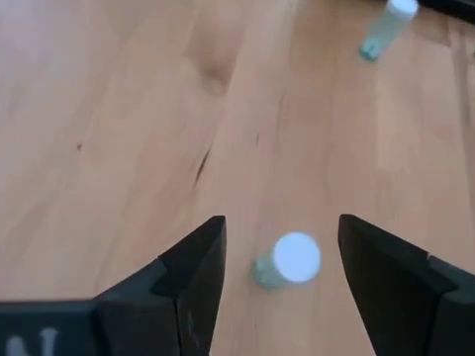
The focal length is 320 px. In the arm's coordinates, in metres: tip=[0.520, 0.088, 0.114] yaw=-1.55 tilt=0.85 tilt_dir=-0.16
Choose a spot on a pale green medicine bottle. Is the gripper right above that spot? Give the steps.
Pale green medicine bottle: at (287, 259)
Spot straight below the gripper: (237, 283)
Gap right in the picture ≈ 0.018 m
Gap up in the picture ≈ 0.005 m
Picture right, in the arm's axes = (cos(yaw), sin(yaw)) = (cos(-1.55), sin(-1.55)) = (0.021, -1.000)
Picture up, in the arm's axes = (-sin(yaw), cos(yaw)) = (1.000, 0.021)
Move = gap right · picture right + gap up · picture up = 0.018 · (0.021, -1.000) + 0.005 · (1.000, 0.021) = (0.005, -0.018) m
Goal = tip + move = (0.520, 0.088) + (0.005, -0.018) = (0.525, 0.070) m
Distance to move = √(0.005² + (-0.018)²) = 0.019 m
Lined up (within 0.02 m)? 0.019 < 0.02, so yes
